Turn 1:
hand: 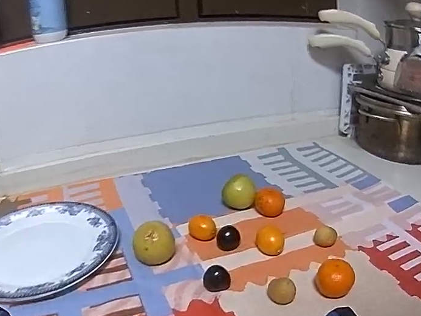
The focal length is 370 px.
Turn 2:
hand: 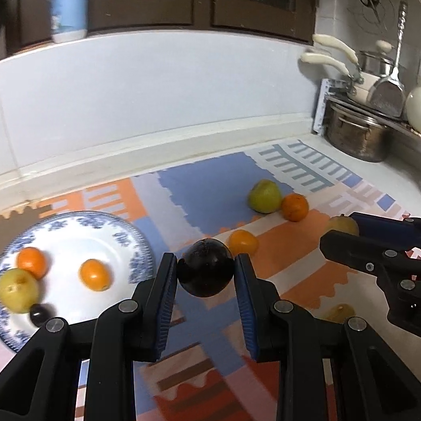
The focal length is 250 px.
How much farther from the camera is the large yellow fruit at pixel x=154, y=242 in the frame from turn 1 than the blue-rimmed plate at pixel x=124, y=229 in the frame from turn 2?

4.0 inches.

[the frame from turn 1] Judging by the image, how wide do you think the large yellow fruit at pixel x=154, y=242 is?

Roughly 1.9 inches.

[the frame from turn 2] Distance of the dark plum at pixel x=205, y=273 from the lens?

Roughly 4.2 inches.

